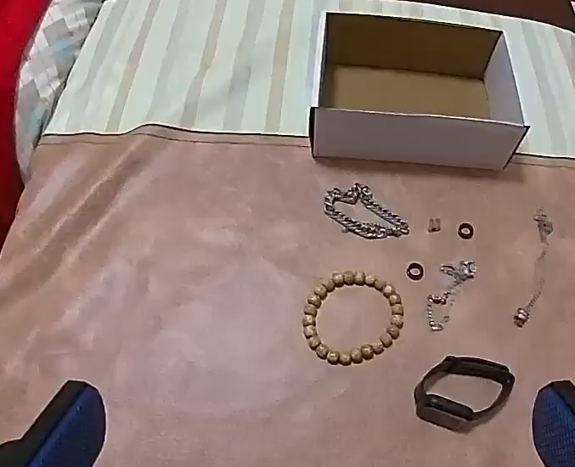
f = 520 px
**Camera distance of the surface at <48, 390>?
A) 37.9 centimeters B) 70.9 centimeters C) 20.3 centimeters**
A

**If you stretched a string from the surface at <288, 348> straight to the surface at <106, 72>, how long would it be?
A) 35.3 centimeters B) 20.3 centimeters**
A

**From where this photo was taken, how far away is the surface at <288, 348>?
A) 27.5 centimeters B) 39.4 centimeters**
B

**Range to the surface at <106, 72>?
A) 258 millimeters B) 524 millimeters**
B

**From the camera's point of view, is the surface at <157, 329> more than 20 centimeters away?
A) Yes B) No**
A

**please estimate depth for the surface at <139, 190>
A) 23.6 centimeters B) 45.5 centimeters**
B

